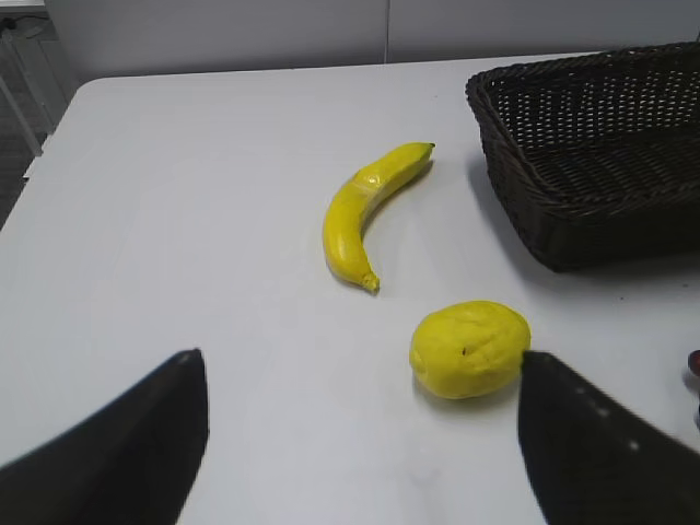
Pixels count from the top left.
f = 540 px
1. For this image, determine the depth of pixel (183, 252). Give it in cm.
50.2 cm
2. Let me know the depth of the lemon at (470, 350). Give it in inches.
14.0 in
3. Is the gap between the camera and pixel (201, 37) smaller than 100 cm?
yes
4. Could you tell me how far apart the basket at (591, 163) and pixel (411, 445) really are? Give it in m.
0.350 m
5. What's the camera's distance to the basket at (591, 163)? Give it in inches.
21.6 in
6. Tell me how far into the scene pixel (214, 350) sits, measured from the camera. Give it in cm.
42.7 cm
